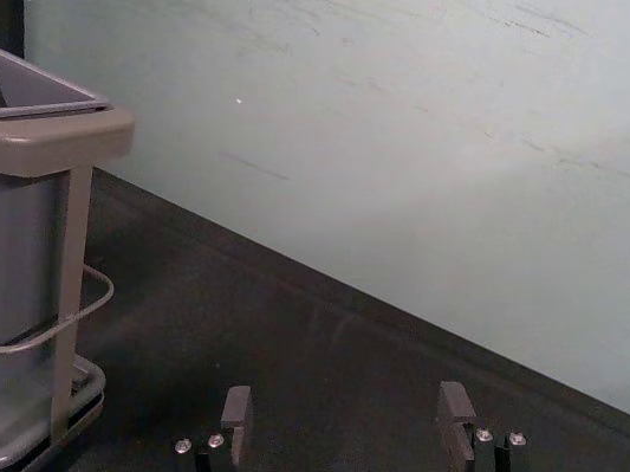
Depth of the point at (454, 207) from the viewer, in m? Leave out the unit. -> 0.677
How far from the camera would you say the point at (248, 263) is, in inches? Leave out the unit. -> 16.0
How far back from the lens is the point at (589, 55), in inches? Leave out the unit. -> 21.9
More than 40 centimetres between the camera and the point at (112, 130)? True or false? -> False
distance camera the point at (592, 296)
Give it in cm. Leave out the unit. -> 65.7
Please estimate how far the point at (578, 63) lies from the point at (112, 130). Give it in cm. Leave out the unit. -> 59.0
